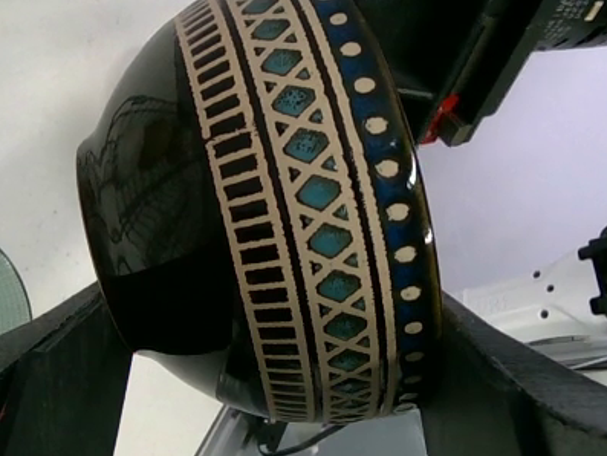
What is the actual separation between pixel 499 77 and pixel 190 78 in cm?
11.2

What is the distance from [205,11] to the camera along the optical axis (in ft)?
0.380

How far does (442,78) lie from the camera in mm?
181

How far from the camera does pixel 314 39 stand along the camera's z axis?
0.341 feet

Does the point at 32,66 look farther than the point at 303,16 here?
Yes

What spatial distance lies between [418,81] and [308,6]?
85mm

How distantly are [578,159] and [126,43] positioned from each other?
55.8cm

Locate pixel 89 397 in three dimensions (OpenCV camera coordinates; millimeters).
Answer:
(-42, 33, 117)

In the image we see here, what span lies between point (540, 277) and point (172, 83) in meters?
0.459

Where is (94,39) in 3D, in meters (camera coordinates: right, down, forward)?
(-0.178, -0.160, 0.502)

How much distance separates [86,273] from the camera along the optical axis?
43.9 centimetres

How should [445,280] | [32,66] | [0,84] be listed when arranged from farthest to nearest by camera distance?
[445,280] → [32,66] → [0,84]

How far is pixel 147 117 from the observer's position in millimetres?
112

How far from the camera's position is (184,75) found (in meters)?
0.109

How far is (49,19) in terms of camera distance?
0.459 metres

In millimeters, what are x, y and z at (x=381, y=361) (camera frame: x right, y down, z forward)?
(14, 24, 107)

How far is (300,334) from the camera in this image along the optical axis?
107mm

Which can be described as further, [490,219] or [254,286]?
[490,219]

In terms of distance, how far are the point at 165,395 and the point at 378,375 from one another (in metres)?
0.046

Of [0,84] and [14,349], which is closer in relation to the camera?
[14,349]

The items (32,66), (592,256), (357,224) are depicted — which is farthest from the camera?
(592,256)

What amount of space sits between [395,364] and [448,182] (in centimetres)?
74.2

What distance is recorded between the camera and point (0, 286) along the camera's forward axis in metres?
0.318
